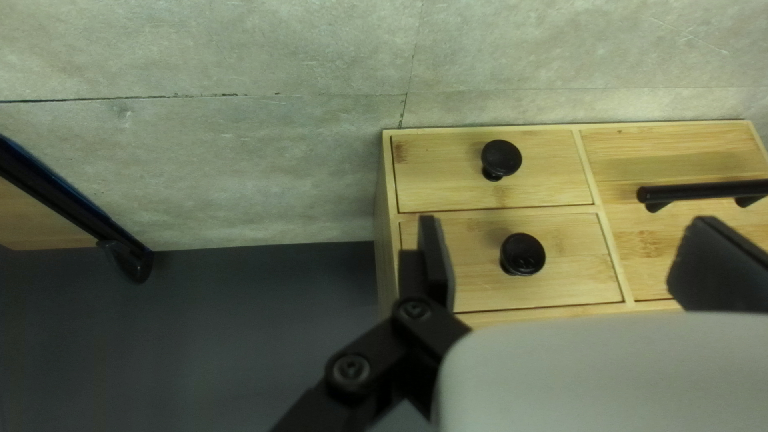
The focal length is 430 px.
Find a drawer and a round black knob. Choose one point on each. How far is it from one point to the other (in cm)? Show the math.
Drawer: at (441, 183), depth ≈ 33.0 cm
Round black knob: at (500, 156), depth ≈ 31.6 cm
Offset in the image plane ≈ 4.6 cm
Depth offset = 33.0 - 31.6 = 1.4 cm
Total distance = √(offset in the image plane² + depth offset²) = √(4.6² + 1.4²) = 4.8 cm
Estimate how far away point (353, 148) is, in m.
0.377
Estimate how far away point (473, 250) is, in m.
0.307
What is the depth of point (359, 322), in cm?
58.0
